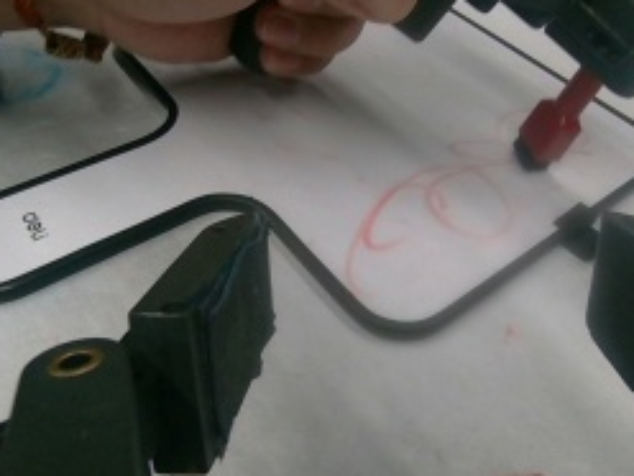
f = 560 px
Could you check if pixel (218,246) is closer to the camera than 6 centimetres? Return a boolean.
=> false
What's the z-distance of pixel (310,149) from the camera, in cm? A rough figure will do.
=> The camera is 21 centimetres from pixel (310,149).
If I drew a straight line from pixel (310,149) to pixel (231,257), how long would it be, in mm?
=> It comes to 132 millimetres.
